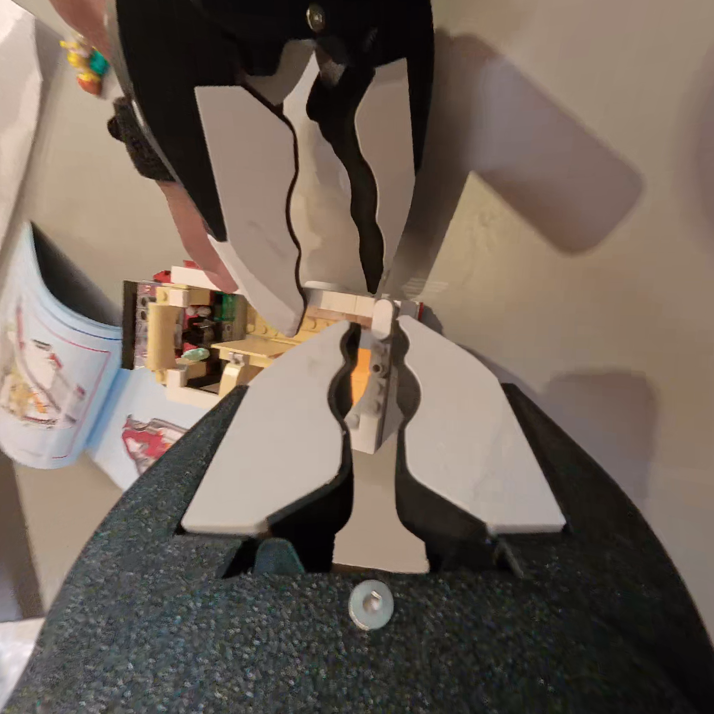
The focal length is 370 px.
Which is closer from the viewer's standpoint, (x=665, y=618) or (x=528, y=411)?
(x=665, y=618)

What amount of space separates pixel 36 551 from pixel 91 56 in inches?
16.60

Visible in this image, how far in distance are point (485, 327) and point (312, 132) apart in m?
0.151

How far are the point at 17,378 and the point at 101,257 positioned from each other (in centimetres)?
10.2

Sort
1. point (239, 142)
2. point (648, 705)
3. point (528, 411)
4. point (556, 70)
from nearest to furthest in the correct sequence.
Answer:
point (648, 705) → point (528, 411) → point (239, 142) → point (556, 70)

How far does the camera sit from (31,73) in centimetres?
28.3

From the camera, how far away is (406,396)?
101 mm

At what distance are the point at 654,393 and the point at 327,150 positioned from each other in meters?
0.215

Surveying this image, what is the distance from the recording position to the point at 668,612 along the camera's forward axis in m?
0.051

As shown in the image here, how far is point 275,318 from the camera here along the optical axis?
15.2 cm

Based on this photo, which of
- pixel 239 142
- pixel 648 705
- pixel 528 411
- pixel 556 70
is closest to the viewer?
pixel 648 705

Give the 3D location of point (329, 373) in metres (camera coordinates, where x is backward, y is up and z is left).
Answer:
(-0.099, -0.004, 0.006)

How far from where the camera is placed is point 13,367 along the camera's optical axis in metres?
0.281

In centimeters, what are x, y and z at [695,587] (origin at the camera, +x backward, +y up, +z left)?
(-17.5, -11.2, -16.6)

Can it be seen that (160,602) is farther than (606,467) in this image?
No

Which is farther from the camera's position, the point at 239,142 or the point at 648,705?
the point at 239,142

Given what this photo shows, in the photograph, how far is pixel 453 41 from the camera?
0.183m

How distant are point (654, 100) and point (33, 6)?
1.379 feet

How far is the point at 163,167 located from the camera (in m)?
0.116

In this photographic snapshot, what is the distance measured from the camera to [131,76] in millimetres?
88

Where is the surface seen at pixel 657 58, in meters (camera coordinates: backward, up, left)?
(-0.153, 0.130, -0.132)

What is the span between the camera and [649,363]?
170 mm

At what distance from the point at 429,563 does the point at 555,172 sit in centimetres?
22.3
